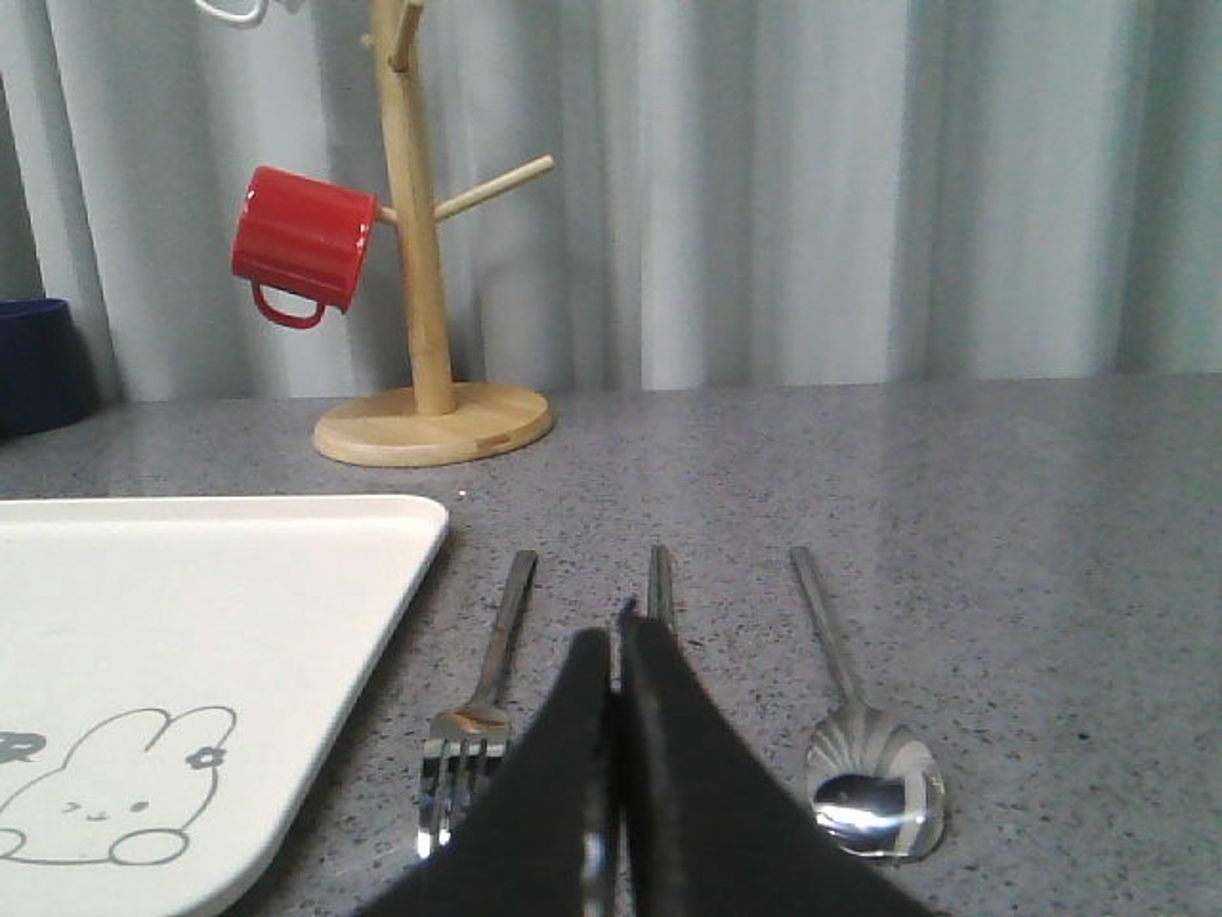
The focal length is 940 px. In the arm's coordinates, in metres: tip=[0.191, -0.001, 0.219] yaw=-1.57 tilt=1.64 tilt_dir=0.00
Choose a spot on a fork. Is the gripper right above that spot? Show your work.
Fork: at (482, 709)
Spot straight below the gripper: below the image
Offset right in the image ≈ -0.046 m
Offset up in the image ≈ 0.145 m
Image right, in the arm's axes = (cos(yaw), sin(yaw)) = (cos(-1.57), sin(-1.57)) = (0.001, -1.000)
Image up, in the arm's axes = (-sin(yaw), cos(yaw)) = (1.000, 0.001)
Move = offset right × image right + offset up × image up = -0.046 × (0.001, -1.000) + 0.145 × (1.000, 0.001) = (0.145, 0.046) m
Target = tip + move = (0.191, -0.001) + (0.145, 0.046) = (0.336, 0.045) m
Length of the move = √(0.145² + 0.046²) = 0.152 m
Lined up (within 0.02 m)? 0.152 ≥ 0.02, so no
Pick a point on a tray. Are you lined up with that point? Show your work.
Tray: at (193, 612)
Spot straight below the gripper: below the image
Offset right in the image ≈ -0.176 m
Offset up in the image ≈ 0.240 m
Image right, in the arm's axes = (cos(yaw), sin(yaw)) = (cos(-1.57), sin(-1.57)) = (0.001, -1.000)
Image up, in the arm's axes = (-sin(yaw), cos(yaw)) = (1.000, 0.001)
Move = offset right × image right + offset up × image up = -0.176 × (0.001, -1.000) + 0.240 × (1.000, 0.001) = (0.240, 0.176) m
Target = tip + move = (0.191, -0.001) + (0.240, 0.176) = (0.431, 0.175) m
Length of the move = √(0.240² + 0.176²) = 0.298 m
Lined up (within 0.02 m)? 0.298 ≥ 0.02, so no
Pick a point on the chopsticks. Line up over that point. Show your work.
Chopsticks: at (659, 575)
Spot straight below the gripper: below the image
Offset right in the image ≈ 0.012 m
Offset up in the image ≈ 0.259 m
Image right, in the arm's axes = (cos(yaw), sin(yaw)) = (cos(-1.57), sin(-1.57)) = (0.001, -1.000)
Image up, in the arm's axes = (-sin(yaw), cos(yaw)) = (1.000, 0.001)
Move = offset right × image right + offset up × image up = 0.012 × (0.001, -1.000) + 0.259 × (1.000, 0.001) = (0.259, -0.012) m
Target = tip + move = (0.191, -0.001) + (0.259, -0.012) = (0.450, -0.013) m
Length of the move = √(0.259² + (-0.012)²) = 0.259 m
Lined up before moving (within 0.02 m)? 0.259 ≥ 0.02, so no
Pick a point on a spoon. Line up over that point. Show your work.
Spoon: at (873, 780)
Spot straight below the gripper: below the image
Offset right in the image ≈ 0.064 m
Offset up in the image ≈ 0.118 m
Image right, in the arm's axes = (cos(yaw), sin(yaw)) = (cos(-1.57), sin(-1.57)) = (0.001, -1.000)
Image up, in the arm's axes = (-sin(yaw), cos(yaw)) = (1.000, 0.001)
Move = offset right × image right + offset up × image up = 0.064 × (0.001, -1.000) + 0.118 × (1.000, 0.001) = (0.118, -0.064) m
Target = tip + move = (0.191, -0.001) + (0.118, -0.064) = (0.309, -0.065) m
Length of the move = √(0.118² + (-0.064)²) = 0.134 m
Lined up before moving (within 0.02 m)? 0.134 ≥ 0.02, so no
